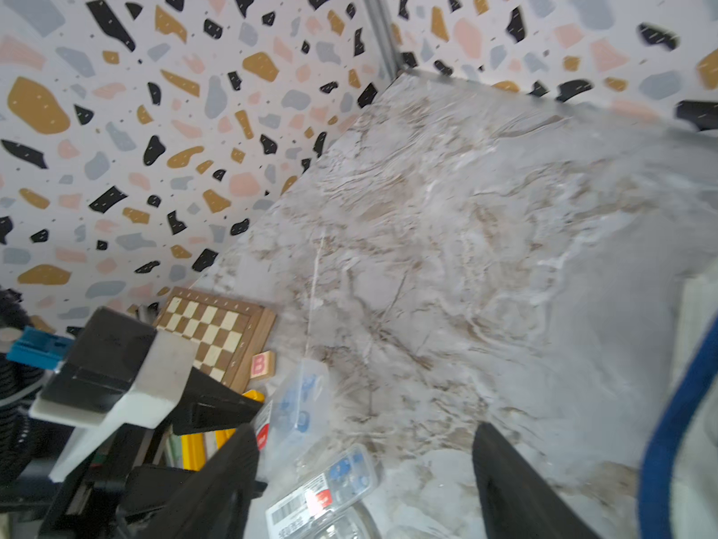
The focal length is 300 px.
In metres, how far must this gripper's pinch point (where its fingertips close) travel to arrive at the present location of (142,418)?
0.111

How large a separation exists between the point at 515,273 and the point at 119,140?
2.024ft

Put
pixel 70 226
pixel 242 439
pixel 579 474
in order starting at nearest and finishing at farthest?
pixel 242 439 → pixel 579 474 → pixel 70 226

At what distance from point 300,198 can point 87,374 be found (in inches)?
19.17

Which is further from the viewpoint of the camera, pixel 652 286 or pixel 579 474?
pixel 652 286

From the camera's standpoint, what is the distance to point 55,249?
51.3cm

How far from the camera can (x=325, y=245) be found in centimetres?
49.4

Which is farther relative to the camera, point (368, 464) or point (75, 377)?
point (368, 464)

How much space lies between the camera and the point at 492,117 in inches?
18.52

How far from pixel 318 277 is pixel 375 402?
0.644ft

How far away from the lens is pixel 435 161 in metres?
0.477

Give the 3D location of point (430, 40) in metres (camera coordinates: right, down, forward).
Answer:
(0.136, -0.403, 0.563)

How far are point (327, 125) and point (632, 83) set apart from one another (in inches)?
20.48

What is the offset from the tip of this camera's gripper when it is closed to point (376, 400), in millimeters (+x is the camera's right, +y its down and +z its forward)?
(17, 89, 249)

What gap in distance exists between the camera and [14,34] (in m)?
0.386

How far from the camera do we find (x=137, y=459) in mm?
170

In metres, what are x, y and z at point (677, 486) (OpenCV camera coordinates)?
(0.238, 0.151, 0.221)

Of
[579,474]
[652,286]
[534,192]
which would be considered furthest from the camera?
[534,192]

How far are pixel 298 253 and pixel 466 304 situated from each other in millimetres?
287

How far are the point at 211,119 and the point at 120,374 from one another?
537 mm

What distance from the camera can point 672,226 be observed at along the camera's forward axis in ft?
0.978

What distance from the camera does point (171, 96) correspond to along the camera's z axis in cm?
50.1

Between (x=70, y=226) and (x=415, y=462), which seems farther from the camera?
(x=70, y=226)

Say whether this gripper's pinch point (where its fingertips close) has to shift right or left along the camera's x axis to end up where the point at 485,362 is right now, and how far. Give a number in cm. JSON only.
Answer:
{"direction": "right", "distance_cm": 13.1}

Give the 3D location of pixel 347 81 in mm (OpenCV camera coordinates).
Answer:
(-25, -376, 647)

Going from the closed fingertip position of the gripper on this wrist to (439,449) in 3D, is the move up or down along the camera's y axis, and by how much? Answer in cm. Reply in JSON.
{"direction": "down", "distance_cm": 11.5}

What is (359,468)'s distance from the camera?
0.316 meters
